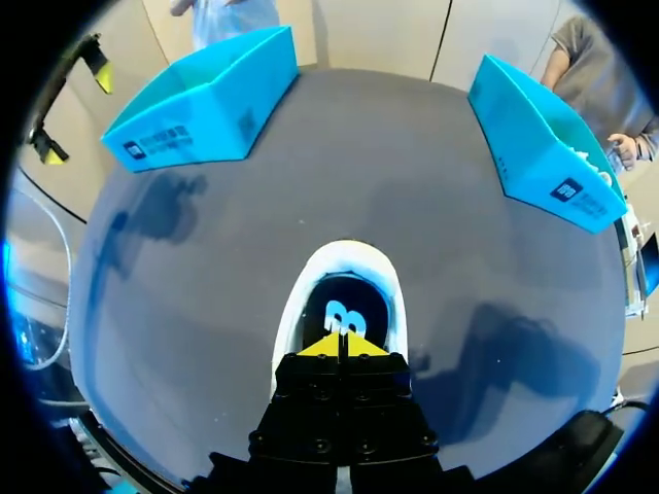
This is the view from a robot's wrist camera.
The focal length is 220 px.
Between the spot at pixel 471,153 and the spot at pixel 387,226, which is nearer the lens? the spot at pixel 387,226
Checking: how far is the spot at pixel 467,351 from my camera right now in mm? A rough figure will do. about 201 mm
Measure the spot at pixel 467,351 to the spot at pixel 382,104, straight line. [mm] A rough figure will do. about 411 mm
Of the spot at pixel 181,154 and the spot at pixel 382,104, is the latter farther from the camera? Write 1 for yes and 0 for no. 1
Is it the spot at pixel 199,102 or the spot at pixel 467,191 that's farther from the camera? the spot at pixel 467,191
Estimate the real-world distance between the spot at pixel 387,226 and the spot at pixel 471,153. [mm] A rough figure will do. about 216 mm
